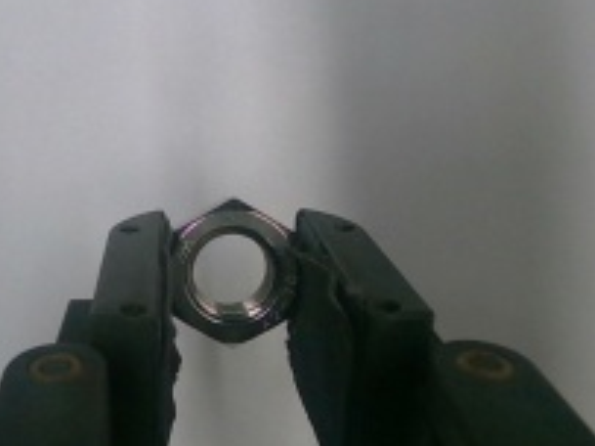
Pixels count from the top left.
(1) In this picture, how far from the camera is the hex nut located at (233,271)? (in m)
Solution: 0.126
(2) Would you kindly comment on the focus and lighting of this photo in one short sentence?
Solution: The image is rather soft and dimly lit, with the gripper looking quite dark.
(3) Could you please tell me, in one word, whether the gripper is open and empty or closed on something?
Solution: Closed
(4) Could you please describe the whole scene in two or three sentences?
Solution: Two dark gripper fingers reach up from the bottom of the view and hold a shiny metal hex nut between their tips. The background is a plain, pale grey surface with soft shading. No other separate objects are clearly visible.
